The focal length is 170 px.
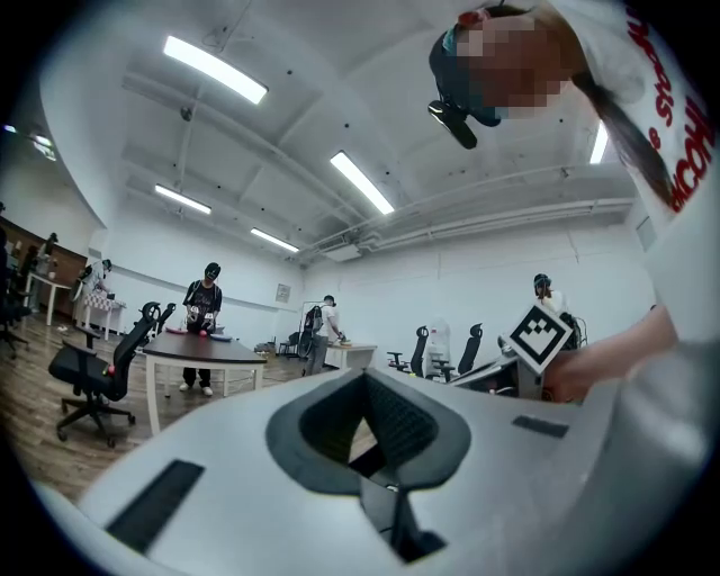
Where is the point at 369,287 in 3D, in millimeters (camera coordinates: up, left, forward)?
(-23, -202, 3873)

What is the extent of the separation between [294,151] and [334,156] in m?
1.233

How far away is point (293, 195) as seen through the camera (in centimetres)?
303.1

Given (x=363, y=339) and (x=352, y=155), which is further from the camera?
(x=363, y=339)

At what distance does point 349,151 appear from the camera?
88.96 inches

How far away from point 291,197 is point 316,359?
312.9 cm

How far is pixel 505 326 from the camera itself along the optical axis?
2142mm

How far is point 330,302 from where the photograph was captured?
117.67 inches

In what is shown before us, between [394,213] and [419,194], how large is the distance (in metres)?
0.636

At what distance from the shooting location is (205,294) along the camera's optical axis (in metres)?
1.591

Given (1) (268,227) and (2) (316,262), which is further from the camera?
(2) (316,262)

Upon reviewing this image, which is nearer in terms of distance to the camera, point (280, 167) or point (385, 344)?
point (280, 167)

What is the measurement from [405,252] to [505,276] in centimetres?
197.3

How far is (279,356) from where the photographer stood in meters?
4.477

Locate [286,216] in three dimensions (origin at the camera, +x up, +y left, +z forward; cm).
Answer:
(164.6, 174.9, 363.5)

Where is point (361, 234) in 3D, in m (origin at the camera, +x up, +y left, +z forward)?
(1.172, -0.021, 3.723)

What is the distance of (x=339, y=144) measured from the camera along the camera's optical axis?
2.140 m

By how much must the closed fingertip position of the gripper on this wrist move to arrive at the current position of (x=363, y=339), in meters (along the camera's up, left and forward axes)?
(-1.111, -0.062, 3.520)

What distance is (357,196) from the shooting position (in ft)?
10.340

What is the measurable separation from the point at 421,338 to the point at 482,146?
312.8cm

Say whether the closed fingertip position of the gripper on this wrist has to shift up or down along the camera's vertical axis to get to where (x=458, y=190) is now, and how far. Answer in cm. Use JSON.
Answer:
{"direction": "up", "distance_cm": 139.1}

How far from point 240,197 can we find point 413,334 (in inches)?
178.89

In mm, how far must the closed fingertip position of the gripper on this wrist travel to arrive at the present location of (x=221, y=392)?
2678

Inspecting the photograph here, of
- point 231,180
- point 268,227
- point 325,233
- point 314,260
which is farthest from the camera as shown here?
point 314,260

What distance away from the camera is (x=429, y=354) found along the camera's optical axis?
8.241 feet

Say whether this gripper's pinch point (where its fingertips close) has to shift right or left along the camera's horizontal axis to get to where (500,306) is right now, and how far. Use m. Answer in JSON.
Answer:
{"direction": "right", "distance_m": 2.223}

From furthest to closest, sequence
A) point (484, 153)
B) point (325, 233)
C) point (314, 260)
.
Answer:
1. point (314, 260)
2. point (325, 233)
3. point (484, 153)
